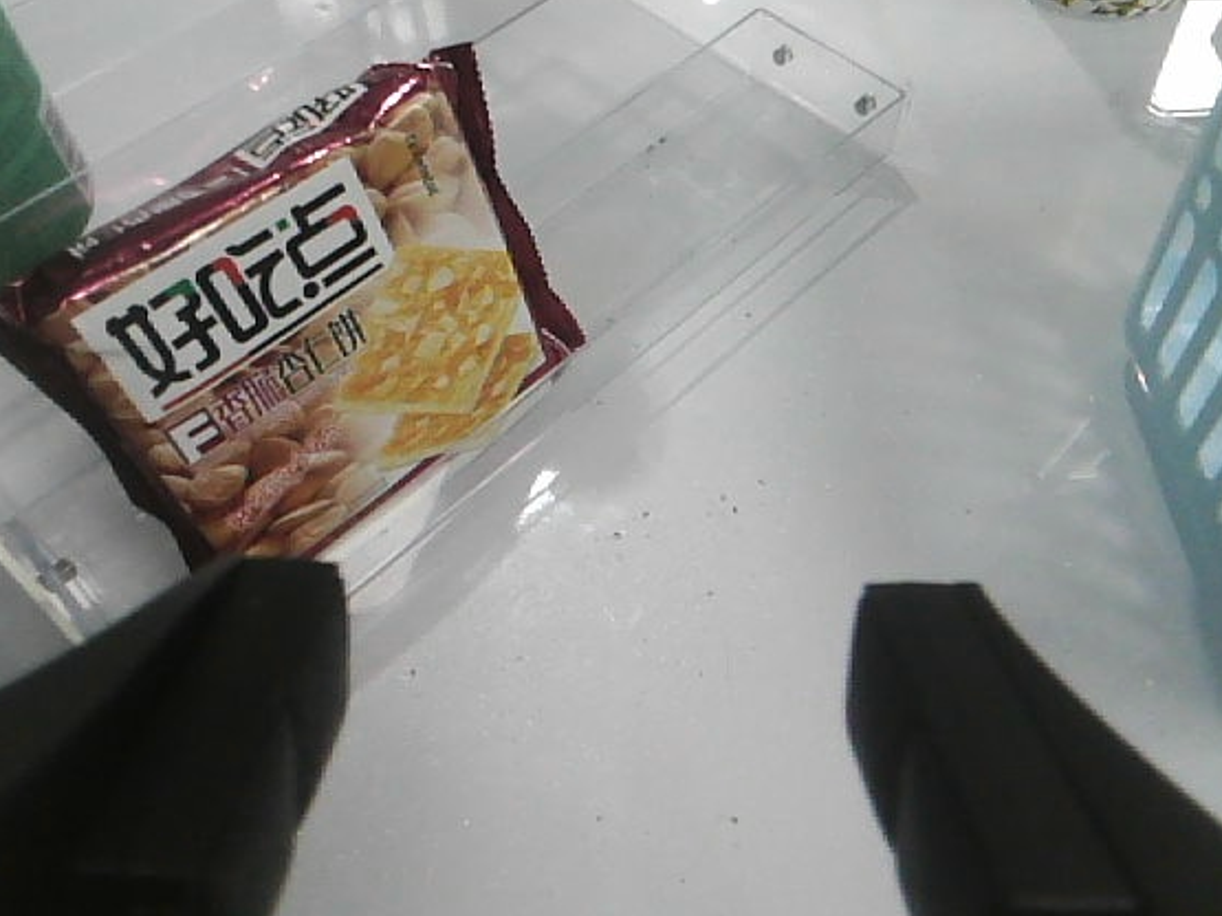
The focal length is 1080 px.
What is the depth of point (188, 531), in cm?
30.5
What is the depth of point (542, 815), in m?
0.312
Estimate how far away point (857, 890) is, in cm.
30.1
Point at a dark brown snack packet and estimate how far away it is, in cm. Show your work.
Location: (322, 318)
Edges: (107, 450), (514, 205)
Span in the image = sqrt((514 - 107)**2 + (450 - 205)**2) = 475 px
Real span ~ 13.7 cm
Distance = focal length * real span / span in the image = 1080 * 13.7 / 475 = 31.1 cm
